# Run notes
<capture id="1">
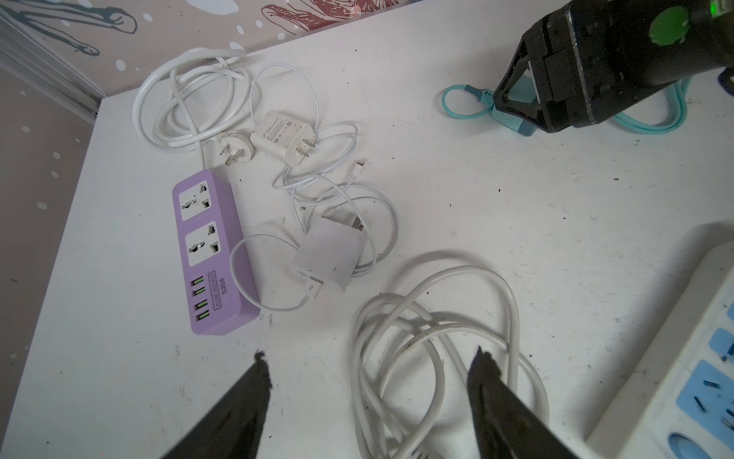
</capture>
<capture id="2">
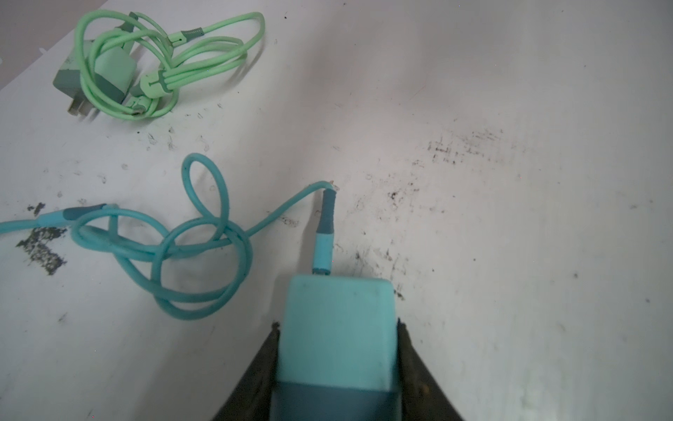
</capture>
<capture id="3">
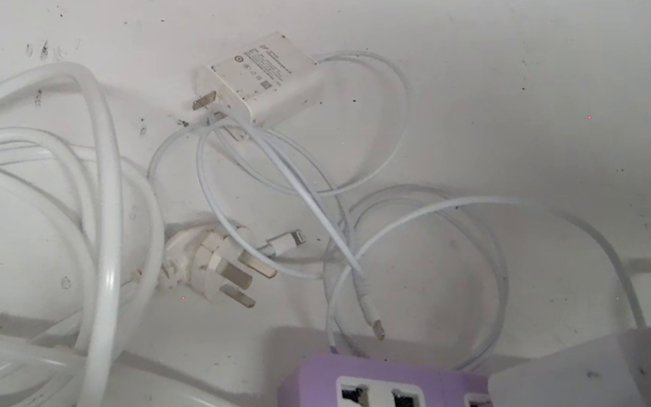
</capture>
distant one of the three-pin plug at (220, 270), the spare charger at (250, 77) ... spare charger
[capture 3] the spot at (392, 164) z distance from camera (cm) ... 31.4
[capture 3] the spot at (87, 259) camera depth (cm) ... 21.6
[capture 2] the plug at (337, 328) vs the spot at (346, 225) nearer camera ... plug at (337, 328)
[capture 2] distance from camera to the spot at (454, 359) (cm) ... 9.5
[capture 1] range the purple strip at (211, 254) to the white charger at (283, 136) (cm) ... 13.4
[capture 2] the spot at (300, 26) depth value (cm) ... 21.3
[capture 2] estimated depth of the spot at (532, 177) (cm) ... 12.1
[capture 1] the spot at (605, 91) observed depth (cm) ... 15.2
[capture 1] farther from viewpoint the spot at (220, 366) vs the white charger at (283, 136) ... white charger at (283, 136)
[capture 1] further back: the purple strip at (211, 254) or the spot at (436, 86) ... spot at (436, 86)
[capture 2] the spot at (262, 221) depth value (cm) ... 13.2
